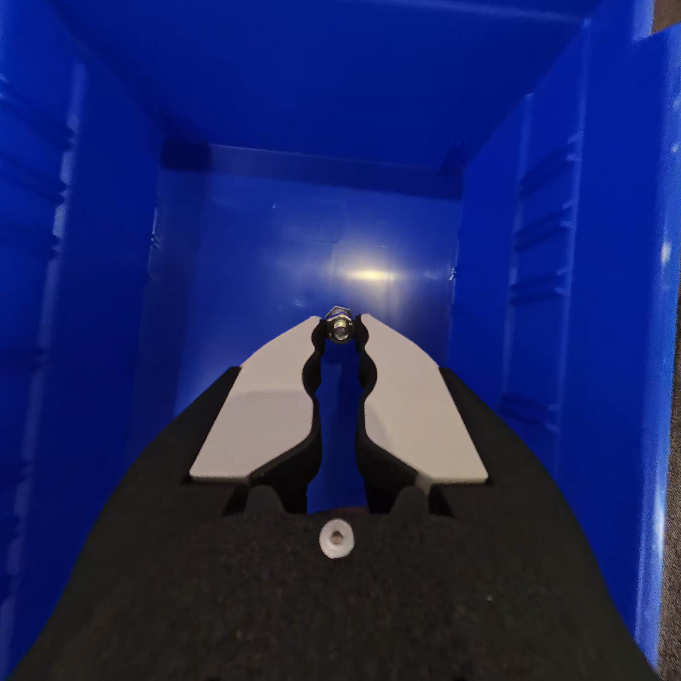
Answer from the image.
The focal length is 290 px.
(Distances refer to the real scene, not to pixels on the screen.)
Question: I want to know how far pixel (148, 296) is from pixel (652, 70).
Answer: About 22.7 centimetres

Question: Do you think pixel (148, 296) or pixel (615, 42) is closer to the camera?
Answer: Pixel (615, 42)

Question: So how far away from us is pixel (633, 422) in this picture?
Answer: About 7.4 centimetres

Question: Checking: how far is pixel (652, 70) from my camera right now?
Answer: About 7.9 centimetres

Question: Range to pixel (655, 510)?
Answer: About 6.9 centimetres

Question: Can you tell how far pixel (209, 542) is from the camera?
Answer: About 4.8 centimetres

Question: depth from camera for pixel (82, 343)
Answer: About 13.8 centimetres

